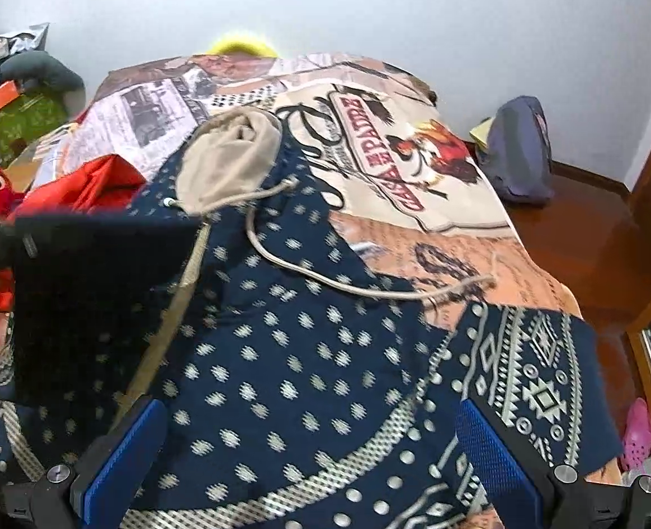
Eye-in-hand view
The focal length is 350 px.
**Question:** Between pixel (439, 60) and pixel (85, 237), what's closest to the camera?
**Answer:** Pixel (85, 237).

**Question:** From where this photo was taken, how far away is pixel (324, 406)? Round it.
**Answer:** Roughly 0.22 m.

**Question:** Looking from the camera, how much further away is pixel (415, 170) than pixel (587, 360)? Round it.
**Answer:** Roughly 0.25 m.

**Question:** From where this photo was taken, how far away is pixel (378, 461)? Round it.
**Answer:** Roughly 0.19 m.

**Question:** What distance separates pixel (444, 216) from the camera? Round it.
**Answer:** Roughly 0.41 m.

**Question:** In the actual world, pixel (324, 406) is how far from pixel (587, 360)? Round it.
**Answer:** Roughly 0.23 m.

